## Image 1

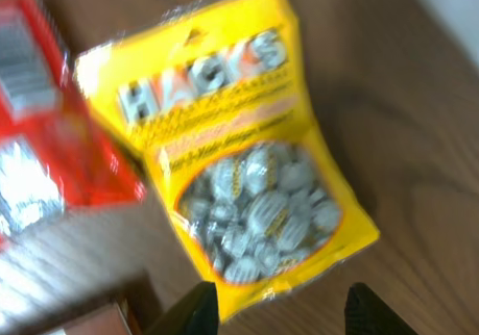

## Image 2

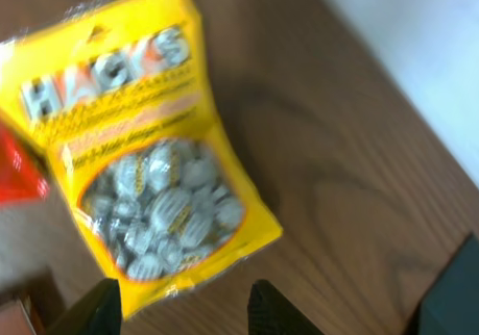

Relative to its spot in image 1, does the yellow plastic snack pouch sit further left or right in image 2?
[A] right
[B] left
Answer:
B
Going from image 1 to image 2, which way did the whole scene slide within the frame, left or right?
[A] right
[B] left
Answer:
B
